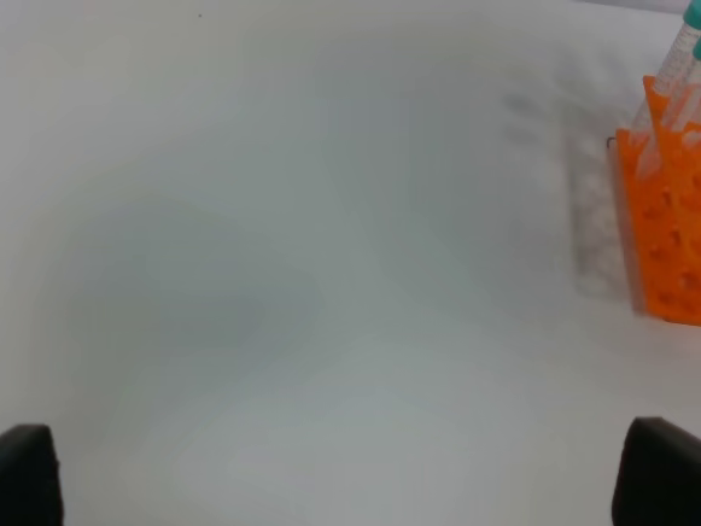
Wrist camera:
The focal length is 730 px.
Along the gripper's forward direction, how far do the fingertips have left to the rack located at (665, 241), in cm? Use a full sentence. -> Projected onto the approach axis, the distance from the fingertips to the rack located at (665, 241) comes to 34.5 cm.
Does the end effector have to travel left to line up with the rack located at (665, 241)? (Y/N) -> N
